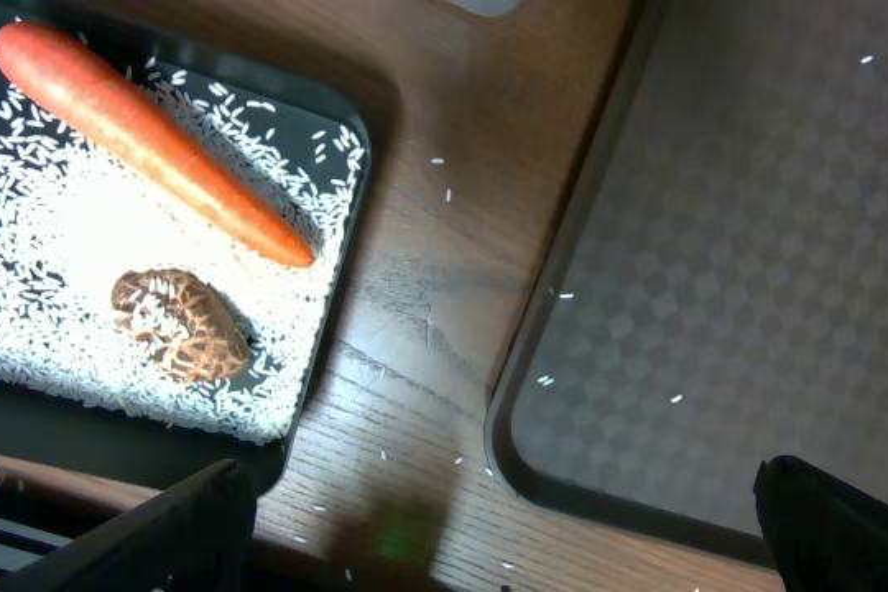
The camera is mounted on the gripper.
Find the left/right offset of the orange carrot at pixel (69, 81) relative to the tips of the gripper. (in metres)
left 0.171
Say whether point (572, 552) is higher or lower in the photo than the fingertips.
Lower
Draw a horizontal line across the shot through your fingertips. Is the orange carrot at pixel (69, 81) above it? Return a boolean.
True
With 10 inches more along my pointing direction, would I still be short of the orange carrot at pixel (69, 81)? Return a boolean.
False
